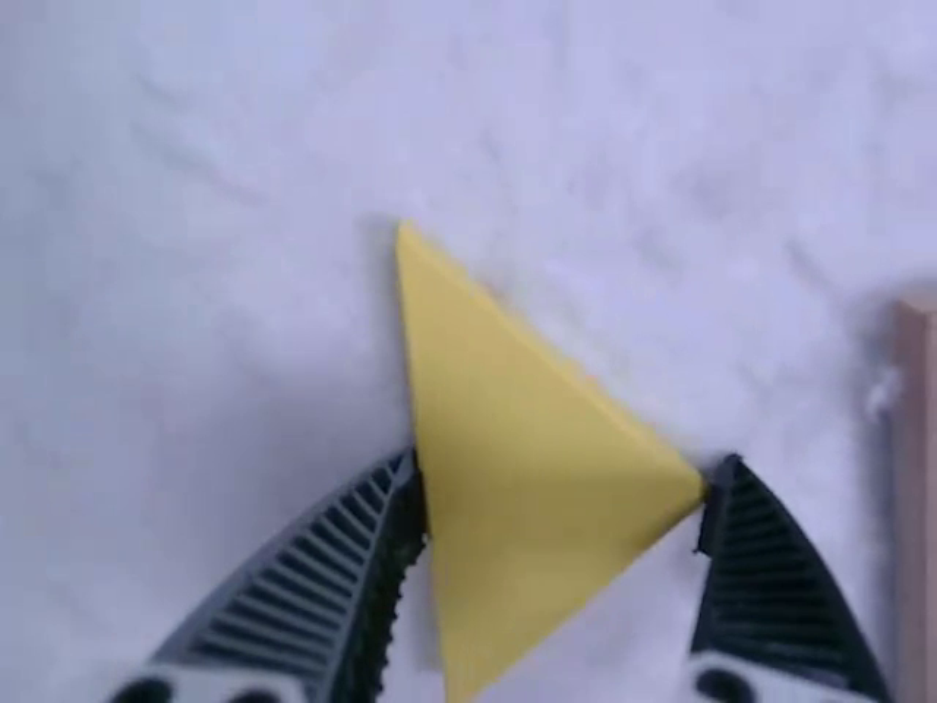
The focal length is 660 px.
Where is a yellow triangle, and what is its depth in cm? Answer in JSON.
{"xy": [551, 489], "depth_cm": 11.6}
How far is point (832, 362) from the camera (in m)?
0.11
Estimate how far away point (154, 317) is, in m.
0.11
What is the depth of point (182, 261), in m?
0.10
